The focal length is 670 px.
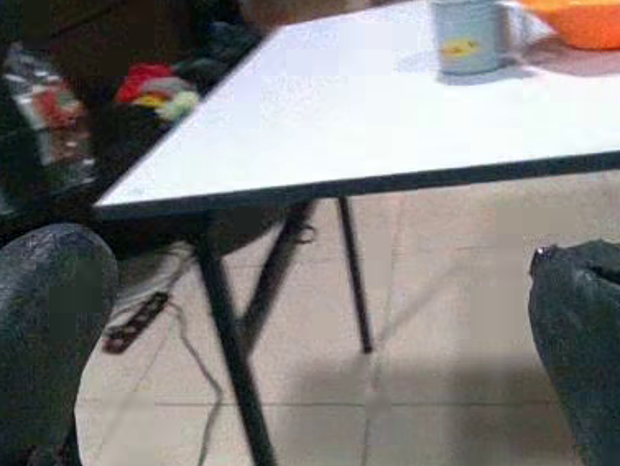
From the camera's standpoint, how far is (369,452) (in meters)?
1.086

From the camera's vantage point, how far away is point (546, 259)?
0.103 meters

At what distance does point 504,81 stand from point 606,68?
8.5 cm

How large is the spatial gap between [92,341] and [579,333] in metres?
0.065

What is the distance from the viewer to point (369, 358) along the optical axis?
1.259 m

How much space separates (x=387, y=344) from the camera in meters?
1.276

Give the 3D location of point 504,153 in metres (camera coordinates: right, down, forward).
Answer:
(0.139, -0.057, 0.492)

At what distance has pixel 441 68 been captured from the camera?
688 mm

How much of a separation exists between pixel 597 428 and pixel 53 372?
2.59 inches

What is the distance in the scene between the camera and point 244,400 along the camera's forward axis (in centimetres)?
75.1

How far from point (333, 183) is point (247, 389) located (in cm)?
32.6

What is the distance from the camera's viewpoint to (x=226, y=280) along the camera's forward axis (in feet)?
2.241

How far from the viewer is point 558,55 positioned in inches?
25.77

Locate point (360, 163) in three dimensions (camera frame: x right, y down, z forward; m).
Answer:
(0.039, -0.054, 0.529)

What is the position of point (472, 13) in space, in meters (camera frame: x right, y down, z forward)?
(0.155, -0.209, 0.644)

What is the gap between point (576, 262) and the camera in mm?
92
